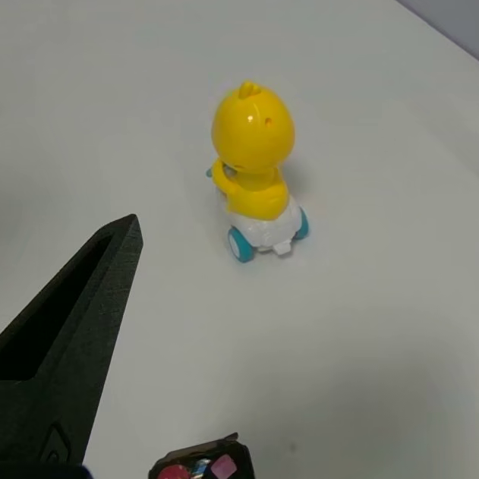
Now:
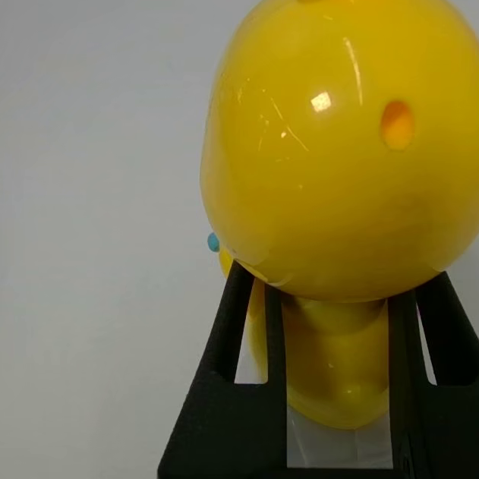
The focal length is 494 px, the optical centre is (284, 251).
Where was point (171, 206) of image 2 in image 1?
[184, 150]
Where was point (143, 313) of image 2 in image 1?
[188, 193]
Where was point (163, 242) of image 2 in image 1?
[186, 165]
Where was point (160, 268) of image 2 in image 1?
[189, 175]
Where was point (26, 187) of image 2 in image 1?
[96, 147]
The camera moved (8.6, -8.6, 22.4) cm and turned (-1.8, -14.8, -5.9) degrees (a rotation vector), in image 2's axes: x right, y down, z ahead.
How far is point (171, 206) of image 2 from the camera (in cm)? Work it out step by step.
In image 1: (184, 150)
Lens distortion: small
Without the rotation = (184, 150) rotated by (1.8, 14.8, 5.9) degrees = (324, 132)
Shift in x = 324 - 171 = 153 px
Pixels from centre = 324 - 284 = 40 px
Depth = (focal length · move right - pixels from centre · move ahead) / shift = (494 · 8.6 - 40 · 22.4) / 153 = (4248.4 - 896) / 153 = 3352.4 / 153 = 21.9 cm
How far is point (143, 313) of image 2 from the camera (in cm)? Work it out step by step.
In image 1: (188, 193)
Lens distortion: small
Without the rotation = (188, 193) rotated by (1.8, 14.8, 5.9) degrees = (324, 175)
Shift in x = 324 - 143 = 181 px
Pixels from centre = 324 - 284 = 40 px
Depth = (focal length · move right - pixels from centre · move ahead) / shift = (494 · 8.6 - 40 · 22.4) / 181 = (4248.4 - 896) / 181 = 3352.4 / 181 = 18.5 cm
